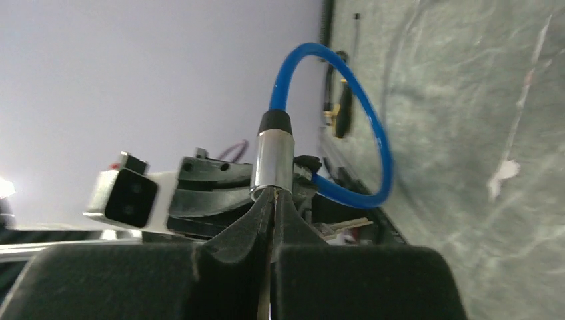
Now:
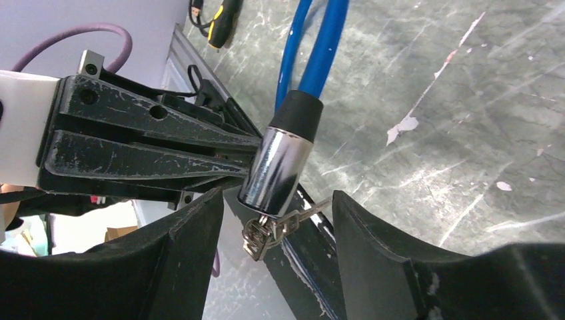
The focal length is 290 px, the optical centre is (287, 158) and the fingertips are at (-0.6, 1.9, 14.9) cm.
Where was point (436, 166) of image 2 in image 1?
[558, 220]
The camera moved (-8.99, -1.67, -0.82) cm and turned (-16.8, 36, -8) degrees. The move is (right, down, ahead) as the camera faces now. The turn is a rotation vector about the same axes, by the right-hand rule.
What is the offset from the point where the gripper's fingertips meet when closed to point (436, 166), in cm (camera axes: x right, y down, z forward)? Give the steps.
Same point in image 1: (558, 220)
Lens distortion: small
Without the rotation = (558, 220) rotated by (16.8, -36, 8) degrees = (318, 143)
Shift in x = 318 - 436 = -118 px
Pixels from centre = 318 - 287 = 31 px
Depth = (focal length * move right - pixels from centre * move ahead) / shift = (290 * (-8.99) - 31 * (-0.82)) / (-118) = (-2607.1 - (-25.42)) / (-118) = -2581.68 / (-118) = 21.9 cm
Right of the camera = (x - centre x) * depth / focal length = (436 - 287) * 21.9 / 290 = 11.3 cm
Down from the camera = (y - centre y) * depth / focal length = (166 - 158) * 21.9 / 290 = 0.6 cm
Offset = (right, down, depth) - fingertips = (11.3, 0.6, 21.9) - (-0.6, 1.9, 14.9) = (11.9, -1.3, 7.0) cm
Between the fingers? no
